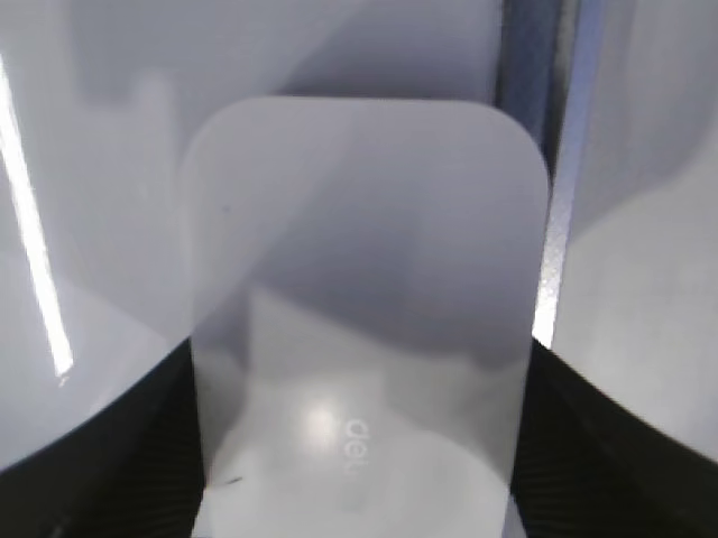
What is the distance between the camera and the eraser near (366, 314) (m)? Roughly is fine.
Estimated at 0.09 m.

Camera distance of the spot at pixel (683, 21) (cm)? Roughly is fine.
11 cm, roughly.

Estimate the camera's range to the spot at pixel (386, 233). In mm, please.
Depth: 90 mm.

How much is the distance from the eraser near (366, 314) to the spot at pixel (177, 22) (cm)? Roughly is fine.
About 7 cm apart.

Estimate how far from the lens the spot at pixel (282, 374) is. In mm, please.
Maybe 98 mm.

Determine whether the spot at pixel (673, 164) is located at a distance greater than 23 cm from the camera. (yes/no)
no

